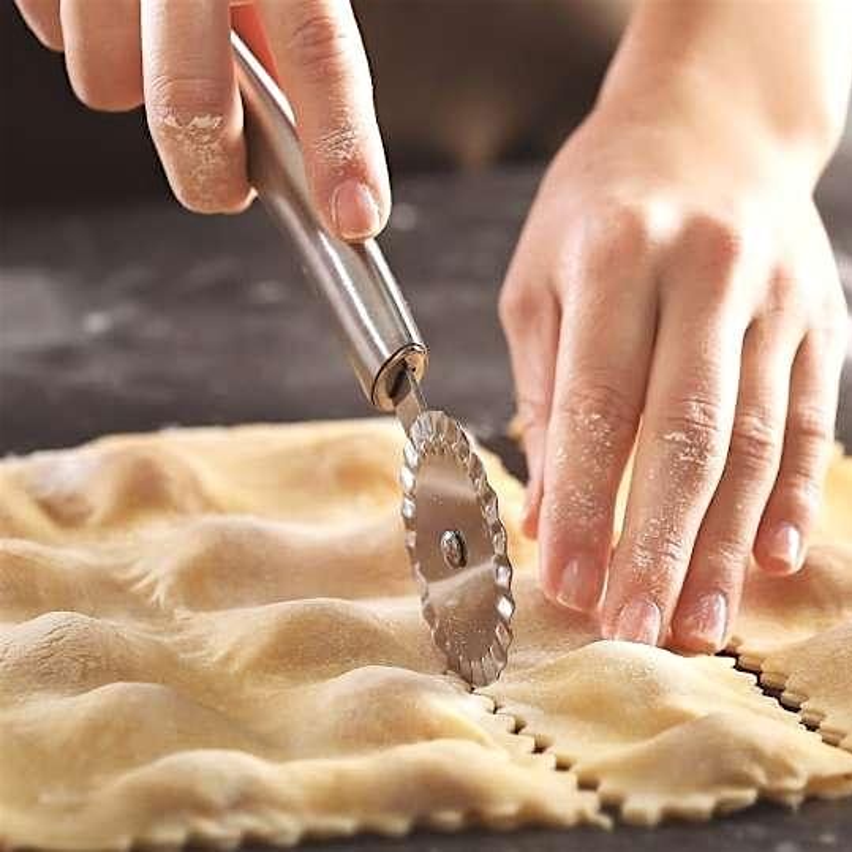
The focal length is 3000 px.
[request] How big is the serrated cutting wheel at pixel (456, 547) along its longest side (cm)? No need to be exact. Use a full sentence.
[reply] In real life, the serrated cutting wheel at pixel (456, 547) is about 6cm long.
[request] How far does the serrated cutting wheel at pixel (456, 547) lie from the point of view of this shot (cm)? No need to be exact. Use a full sentence.
[reply] The z-distance from the camera to the serrated cutting wheel at pixel (456, 547) is 62cm.
[request] Estimate how far the metal handle at pixel (324, 252) lies from the serrated cutting wheel at pixel (456, 547) in the physical scene. Report lengths in cm. No need to be exact. Use a full sentence.
[reply] The metal handle at pixel (324, 252) lies at a distance from the serrated cutting wheel at pixel (456, 547) of about 7cm.
